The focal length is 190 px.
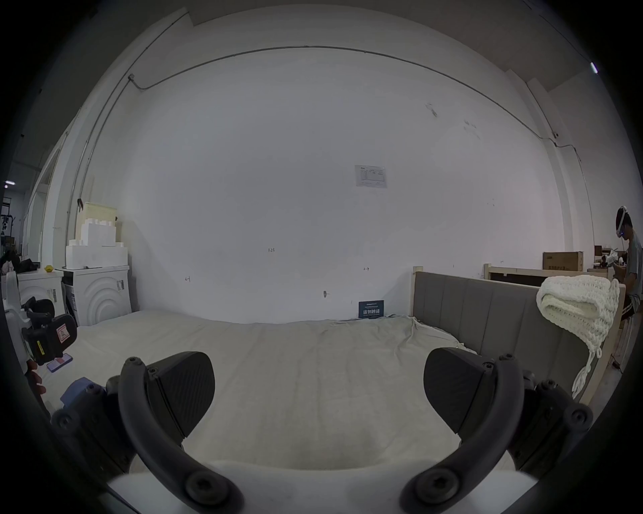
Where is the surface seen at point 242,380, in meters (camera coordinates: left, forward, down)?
(0.262, 0.508, 0.408)

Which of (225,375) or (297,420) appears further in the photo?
(225,375)

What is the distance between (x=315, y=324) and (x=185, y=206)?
1.240m

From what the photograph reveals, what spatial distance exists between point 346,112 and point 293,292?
1.413m

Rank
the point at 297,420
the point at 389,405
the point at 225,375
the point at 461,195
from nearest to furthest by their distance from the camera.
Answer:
the point at 297,420 → the point at 389,405 → the point at 225,375 → the point at 461,195

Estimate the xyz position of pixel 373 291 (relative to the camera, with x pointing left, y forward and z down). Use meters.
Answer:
(-0.343, 1.223, 0.229)

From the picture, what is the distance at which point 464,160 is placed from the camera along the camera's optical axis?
1275 millimetres

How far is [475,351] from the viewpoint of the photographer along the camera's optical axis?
1.667 feet

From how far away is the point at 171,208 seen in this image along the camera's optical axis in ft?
3.720

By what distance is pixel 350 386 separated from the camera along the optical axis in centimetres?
50.6

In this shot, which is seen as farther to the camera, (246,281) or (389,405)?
(246,281)

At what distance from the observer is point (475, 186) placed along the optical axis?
50.45 inches

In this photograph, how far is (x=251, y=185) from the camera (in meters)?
1.174

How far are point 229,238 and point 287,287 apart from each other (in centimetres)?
50.9

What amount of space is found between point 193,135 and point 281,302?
1.544 metres

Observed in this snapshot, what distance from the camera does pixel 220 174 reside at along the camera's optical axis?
115.9 centimetres

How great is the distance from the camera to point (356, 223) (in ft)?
3.997

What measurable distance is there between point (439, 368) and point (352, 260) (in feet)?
3.792

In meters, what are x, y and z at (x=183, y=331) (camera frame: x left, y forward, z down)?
(0.777, 0.828, 0.412)

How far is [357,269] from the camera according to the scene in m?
1.218

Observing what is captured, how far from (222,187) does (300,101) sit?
92.4 centimetres

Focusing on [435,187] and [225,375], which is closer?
[225,375]

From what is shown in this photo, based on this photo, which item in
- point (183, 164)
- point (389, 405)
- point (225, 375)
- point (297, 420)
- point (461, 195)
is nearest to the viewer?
point (297, 420)
